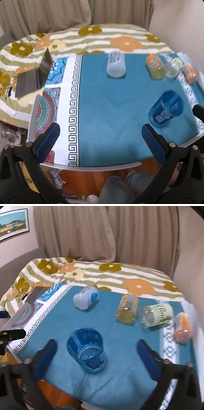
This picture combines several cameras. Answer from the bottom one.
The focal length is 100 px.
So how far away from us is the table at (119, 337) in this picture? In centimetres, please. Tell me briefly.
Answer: Around 25.7 cm.
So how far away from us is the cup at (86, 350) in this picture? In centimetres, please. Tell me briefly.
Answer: Around 19.1 cm.
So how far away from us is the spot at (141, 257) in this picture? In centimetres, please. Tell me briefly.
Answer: Around 119.8 cm.
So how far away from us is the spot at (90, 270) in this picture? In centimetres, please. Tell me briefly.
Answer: Around 105.2 cm.
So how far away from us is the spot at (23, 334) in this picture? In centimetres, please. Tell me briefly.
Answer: Around 12.5 cm.
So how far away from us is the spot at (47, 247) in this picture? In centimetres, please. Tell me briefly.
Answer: Around 125.8 cm.
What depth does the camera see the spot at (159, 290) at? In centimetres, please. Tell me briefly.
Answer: Roughly 74.6 cm from the viewpoint.
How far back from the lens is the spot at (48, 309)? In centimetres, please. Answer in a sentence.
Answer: The depth is 34.6 cm.
